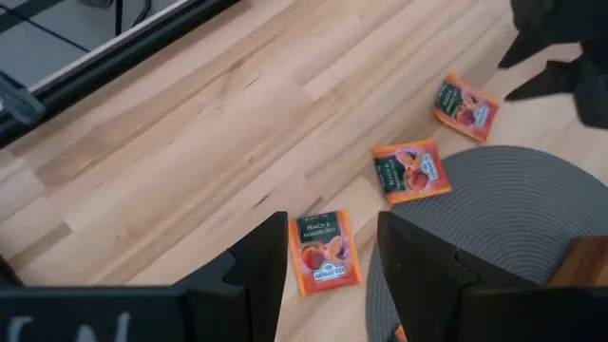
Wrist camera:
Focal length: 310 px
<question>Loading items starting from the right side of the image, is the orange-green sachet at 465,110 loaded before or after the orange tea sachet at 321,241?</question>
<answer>before</answer>
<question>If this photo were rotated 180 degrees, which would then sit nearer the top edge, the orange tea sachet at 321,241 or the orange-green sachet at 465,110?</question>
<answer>the orange tea sachet</answer>
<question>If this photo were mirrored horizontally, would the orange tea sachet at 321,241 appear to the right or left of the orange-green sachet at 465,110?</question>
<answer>right</answer>
